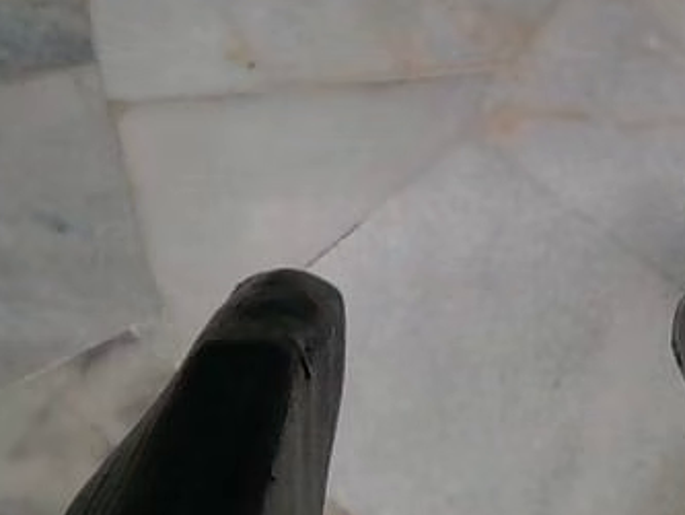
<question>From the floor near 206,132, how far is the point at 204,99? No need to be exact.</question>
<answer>Around 1in.</answer>
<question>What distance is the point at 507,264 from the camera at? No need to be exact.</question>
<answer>It's roughly 26in from the lens.</answer>
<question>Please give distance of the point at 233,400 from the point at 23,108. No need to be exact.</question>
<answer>The distance is about 31in.</answer>
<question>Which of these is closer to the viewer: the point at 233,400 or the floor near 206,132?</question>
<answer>The point at 233,400 is the nearer one.</answer>
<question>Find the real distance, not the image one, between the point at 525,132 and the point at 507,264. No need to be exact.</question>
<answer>About 4in, straight-line.</answer>
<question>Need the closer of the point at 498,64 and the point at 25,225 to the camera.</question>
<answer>It's the point at 498,64.</answer>
